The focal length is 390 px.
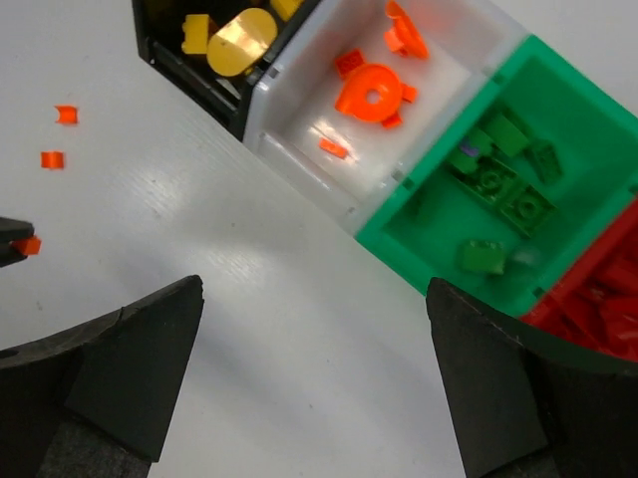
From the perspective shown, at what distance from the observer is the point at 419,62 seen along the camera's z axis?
0.33 meters

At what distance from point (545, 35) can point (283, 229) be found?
0.28 metres

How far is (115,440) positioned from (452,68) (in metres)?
0.34

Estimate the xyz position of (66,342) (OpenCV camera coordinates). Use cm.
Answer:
(-5.7, 2.3, 8.5)

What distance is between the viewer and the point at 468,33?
0.924 ft

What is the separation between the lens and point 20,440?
65 millimetres

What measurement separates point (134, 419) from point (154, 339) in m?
0.02

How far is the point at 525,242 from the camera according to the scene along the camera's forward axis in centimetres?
31.7

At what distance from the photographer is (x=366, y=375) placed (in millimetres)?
358

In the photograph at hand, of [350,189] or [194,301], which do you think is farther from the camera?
[350,189]

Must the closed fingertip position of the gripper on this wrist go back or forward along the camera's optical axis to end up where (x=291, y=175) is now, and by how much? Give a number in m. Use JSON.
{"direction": "forward", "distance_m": 0.170}

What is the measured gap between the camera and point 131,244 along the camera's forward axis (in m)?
0.38

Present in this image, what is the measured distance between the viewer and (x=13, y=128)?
38.5 cm

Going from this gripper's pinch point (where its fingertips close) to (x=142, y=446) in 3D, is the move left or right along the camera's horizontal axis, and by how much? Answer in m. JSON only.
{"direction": "left", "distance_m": 0.044}

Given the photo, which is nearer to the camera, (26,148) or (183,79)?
(183,79)

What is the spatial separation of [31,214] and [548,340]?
46.2cm

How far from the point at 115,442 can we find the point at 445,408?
0.32 metres

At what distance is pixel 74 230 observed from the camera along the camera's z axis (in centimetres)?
38.4

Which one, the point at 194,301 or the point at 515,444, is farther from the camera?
the point at 194,301

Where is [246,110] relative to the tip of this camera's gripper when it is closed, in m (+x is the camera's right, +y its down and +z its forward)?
(-0.055, -0.114, 0.145)

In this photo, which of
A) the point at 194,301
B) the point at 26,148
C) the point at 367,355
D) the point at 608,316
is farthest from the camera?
the point at 26,148

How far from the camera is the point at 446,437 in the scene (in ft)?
1.16

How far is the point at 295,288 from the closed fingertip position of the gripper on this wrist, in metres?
0.21

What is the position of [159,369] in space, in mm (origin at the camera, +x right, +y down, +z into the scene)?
(-49, 39, 114)

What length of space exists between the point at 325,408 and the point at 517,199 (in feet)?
0.82

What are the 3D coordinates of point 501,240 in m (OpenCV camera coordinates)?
(0.149, 0.003, 0.331)

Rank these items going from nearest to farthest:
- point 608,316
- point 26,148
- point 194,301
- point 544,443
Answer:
point 544,443 → point 194,301 → point 608,316 → point 26,148
